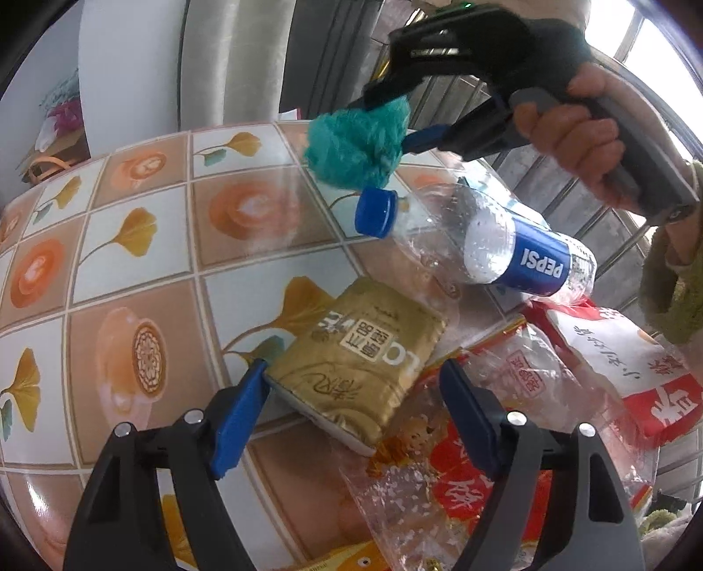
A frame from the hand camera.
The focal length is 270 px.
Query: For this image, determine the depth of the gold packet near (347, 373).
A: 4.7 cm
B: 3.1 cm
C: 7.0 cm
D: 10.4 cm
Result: D
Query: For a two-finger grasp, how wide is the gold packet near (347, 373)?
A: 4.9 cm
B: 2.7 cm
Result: A
